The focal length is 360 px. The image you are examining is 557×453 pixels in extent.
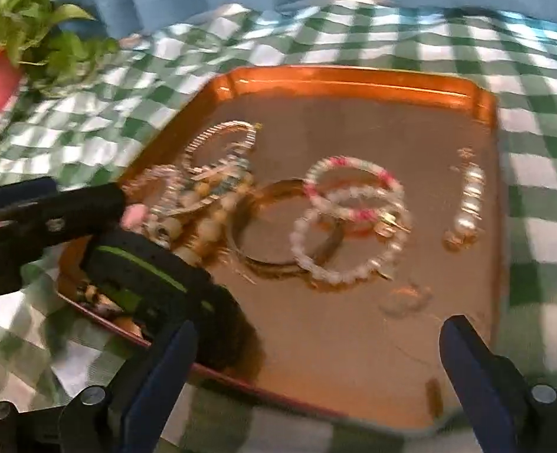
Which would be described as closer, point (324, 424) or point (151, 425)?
point (151, 425)

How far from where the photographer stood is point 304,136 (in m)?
0.261

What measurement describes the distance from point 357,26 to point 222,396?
0.423 m

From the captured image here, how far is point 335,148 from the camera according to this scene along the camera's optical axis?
24.3cm

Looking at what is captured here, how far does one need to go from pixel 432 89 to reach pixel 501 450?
0.863 ft

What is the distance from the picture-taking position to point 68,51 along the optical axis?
19.72 inches

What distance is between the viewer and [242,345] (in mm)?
163

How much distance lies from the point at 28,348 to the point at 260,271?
165 mm

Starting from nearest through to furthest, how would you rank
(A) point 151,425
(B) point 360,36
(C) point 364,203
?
1. (A) point 151,425
2. (C) point 364,203
3. (B) point 360,36

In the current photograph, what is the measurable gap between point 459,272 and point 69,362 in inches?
8.43

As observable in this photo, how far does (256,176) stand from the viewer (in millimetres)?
242

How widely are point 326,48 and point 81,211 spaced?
12.90 inches

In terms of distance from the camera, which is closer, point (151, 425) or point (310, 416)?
point (151, 425)

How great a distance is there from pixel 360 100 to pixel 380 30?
0.560 feet

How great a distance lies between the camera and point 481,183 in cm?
18.1

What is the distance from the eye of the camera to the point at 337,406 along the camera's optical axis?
0.132m

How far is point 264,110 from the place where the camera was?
298mm

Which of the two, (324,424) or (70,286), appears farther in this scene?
(70,286)

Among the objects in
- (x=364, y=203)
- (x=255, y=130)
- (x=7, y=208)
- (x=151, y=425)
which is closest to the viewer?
(x=151, y=425)

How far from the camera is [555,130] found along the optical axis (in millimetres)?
201

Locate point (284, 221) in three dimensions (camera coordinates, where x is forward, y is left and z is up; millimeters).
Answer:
(207, -3, 3)

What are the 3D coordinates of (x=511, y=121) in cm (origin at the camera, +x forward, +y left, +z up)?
(21.7, -16.8, 7.7)

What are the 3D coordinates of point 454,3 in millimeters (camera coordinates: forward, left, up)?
(332, -201, 265)
